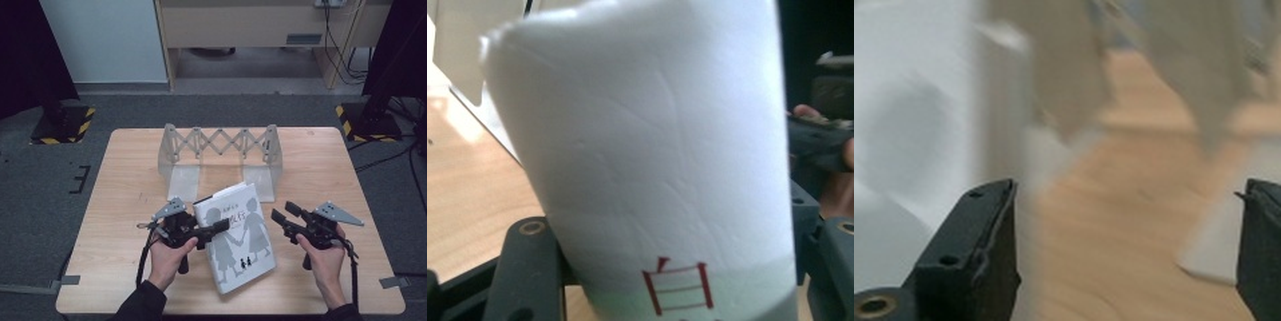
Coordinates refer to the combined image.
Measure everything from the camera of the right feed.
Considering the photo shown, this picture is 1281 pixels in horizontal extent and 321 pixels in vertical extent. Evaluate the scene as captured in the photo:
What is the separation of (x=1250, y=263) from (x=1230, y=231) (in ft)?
0.583

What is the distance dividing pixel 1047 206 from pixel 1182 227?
10.6 cm

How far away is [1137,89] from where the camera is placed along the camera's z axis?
467mm

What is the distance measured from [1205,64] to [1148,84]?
18.6 cm

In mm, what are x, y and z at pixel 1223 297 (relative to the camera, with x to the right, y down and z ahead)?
(74, 65, 227)

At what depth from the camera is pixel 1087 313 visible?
250 mm

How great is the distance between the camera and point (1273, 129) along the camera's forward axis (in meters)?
0.329

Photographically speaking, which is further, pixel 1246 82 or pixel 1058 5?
pixel 1058 5

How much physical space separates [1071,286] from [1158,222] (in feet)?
0.211

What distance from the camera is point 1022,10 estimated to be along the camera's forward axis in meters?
0.351

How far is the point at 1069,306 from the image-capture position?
258mm

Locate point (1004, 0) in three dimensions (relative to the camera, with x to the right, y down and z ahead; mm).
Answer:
(-43, -109, 346)

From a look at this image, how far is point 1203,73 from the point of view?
0.920 feet

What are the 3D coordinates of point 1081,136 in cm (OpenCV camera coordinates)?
(1.2, -2.0, 42.2)

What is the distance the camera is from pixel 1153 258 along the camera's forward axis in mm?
267

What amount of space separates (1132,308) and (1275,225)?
173 mm

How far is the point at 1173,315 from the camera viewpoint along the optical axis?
229mm

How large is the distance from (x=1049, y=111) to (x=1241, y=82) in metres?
0.134

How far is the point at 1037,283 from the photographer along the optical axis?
28.2cm
